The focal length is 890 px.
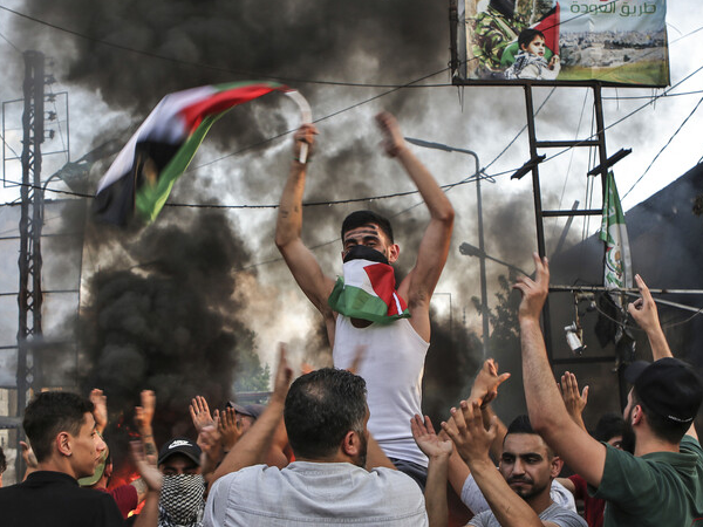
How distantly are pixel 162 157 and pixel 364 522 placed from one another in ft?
5.81

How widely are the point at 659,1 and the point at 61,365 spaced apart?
1418cm

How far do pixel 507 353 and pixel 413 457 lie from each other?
20376mm

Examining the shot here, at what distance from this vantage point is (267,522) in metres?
2.17

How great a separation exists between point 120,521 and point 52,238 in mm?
18355

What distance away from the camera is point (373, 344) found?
10.1 feet

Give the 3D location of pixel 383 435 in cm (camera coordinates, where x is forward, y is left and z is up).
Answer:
(302, -11, -58)

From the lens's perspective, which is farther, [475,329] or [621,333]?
[475,329]

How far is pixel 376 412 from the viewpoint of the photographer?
10.1 feet

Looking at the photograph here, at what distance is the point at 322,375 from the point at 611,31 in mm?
13245

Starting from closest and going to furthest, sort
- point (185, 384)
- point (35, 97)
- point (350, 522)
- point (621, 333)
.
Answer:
point (350, 522) < point (621, 333) < point (35, 97) < point (185, 384)

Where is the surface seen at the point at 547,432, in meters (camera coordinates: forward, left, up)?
(2.44, -0.53, -0.46)

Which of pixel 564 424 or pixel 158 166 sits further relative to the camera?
pixel 158 166

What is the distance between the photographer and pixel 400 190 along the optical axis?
2132 cm

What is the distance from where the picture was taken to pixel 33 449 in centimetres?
276

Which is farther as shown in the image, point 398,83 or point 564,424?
point 398,83

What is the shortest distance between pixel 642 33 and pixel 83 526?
13742 millimetres

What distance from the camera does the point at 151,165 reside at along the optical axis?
11.0ft

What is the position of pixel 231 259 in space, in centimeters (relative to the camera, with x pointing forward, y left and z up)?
(2253, 307, 10)

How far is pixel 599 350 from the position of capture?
20.3 metres

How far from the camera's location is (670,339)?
17.0 meters

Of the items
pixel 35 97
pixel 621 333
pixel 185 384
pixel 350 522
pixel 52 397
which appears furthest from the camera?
pixel 185 384

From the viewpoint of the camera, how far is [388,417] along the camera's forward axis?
10.0 ft
